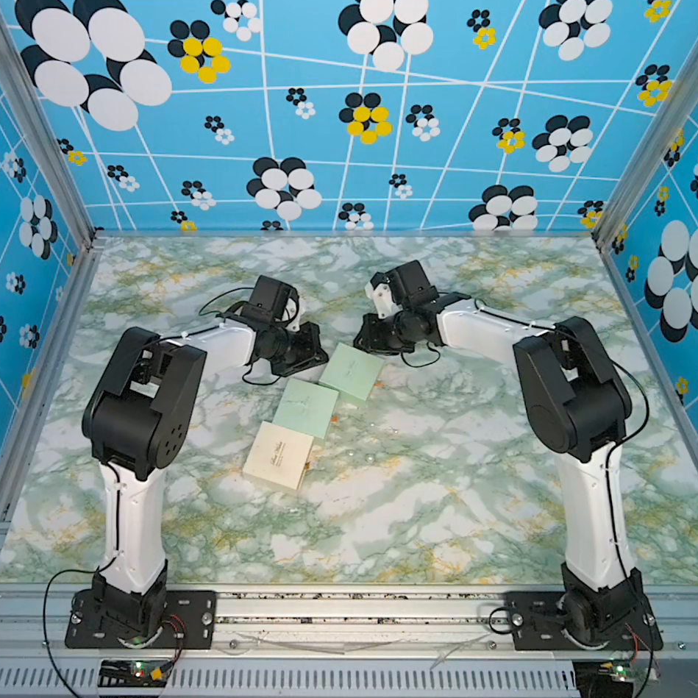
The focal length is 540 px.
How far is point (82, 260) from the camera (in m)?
1.245
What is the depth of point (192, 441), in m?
0.924
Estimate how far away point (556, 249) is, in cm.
120.1
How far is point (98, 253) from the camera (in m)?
1.211
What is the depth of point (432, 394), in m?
0.975
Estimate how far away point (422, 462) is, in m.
0.899
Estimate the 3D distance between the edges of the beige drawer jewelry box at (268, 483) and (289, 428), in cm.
8.9
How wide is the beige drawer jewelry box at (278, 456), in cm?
9.4
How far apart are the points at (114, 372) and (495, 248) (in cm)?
90.7
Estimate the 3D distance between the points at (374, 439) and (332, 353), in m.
0.184
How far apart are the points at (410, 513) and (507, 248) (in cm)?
62.6
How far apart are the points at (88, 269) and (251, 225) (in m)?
0.372
